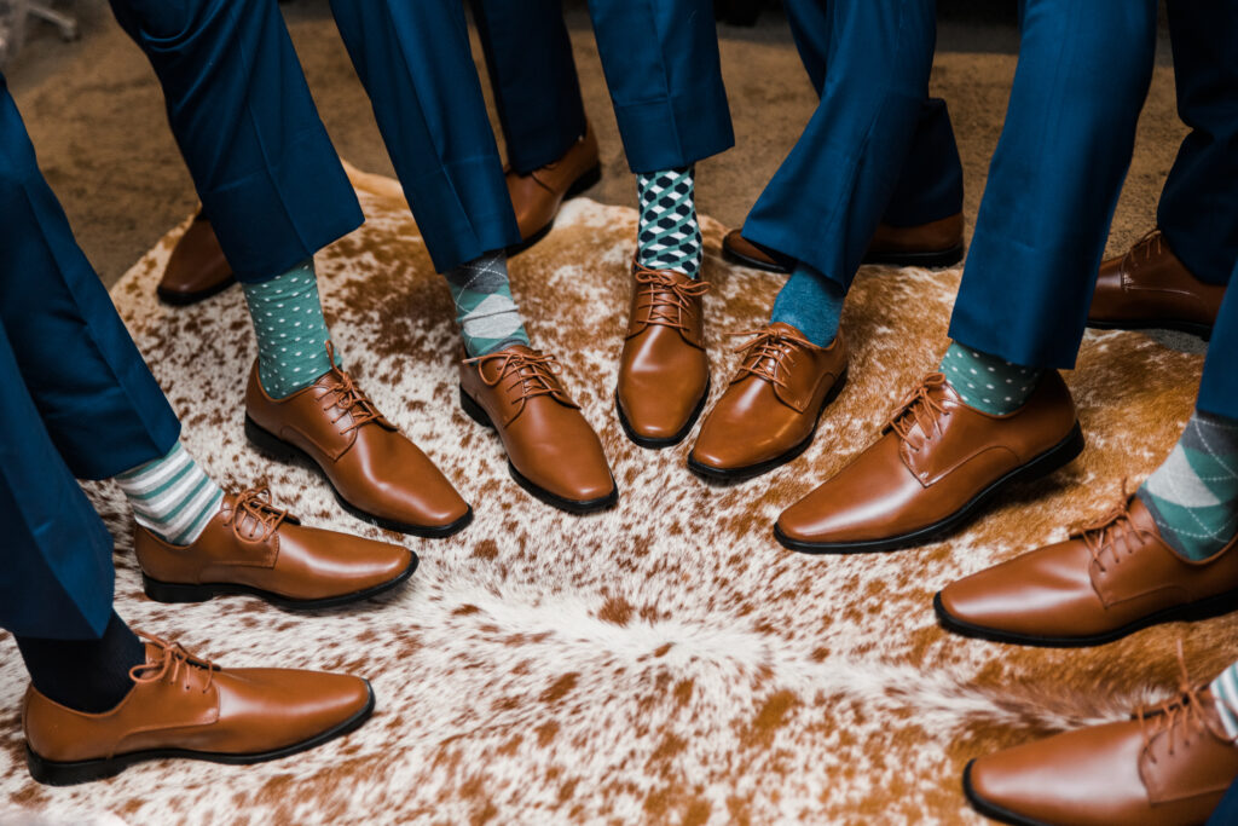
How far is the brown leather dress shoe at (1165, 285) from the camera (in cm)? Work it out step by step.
Opposite edges: (1094, 289), (1225, 289)
Physical size across the line of sight ~ 18.8 cm
Size in pixels = 1225 - 1094 = 131 px
Focal length ~ 910 px
Depth = focal length * physical size / size in pixels = 910 * 18.8 / 131 = 130.6 cm
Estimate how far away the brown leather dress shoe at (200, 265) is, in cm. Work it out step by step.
Opposite edges: (195, 215), (228, 287)
Physical size across the line of sight ~ 13.9 cm
Size in pixels = sqrt((228 - 195)**2 + (287 - 215)**2) = 79 px
Depth = focal length * physical size / size in pixels = 910 * 13.9 / 79 = 160.1 cm
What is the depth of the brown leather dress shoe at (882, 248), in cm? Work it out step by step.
Opposite edges: (724, 257), (964, 238)
Physical size across the line of sight ~ 39.4 cm
Size in pixels = sqrt((964 - 724)**2 + (257 - 238)**2) = 241 px
Depth = focal length * physical size / size in pixels = 910 * 39.4 / 241 = 148.8 cm
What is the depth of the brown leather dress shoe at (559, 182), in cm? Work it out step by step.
Opposite edges: (588, 126), (510, 255)
Physical size across the line of sight ~ 28.1 cm
Size in pixels = sqrt((588 - 510)**2 + (255 - 126)**2) = 151 px
Depth = focal length * physical size / size in pixels = 910 * 28.1 / 151 = 169.3 cm
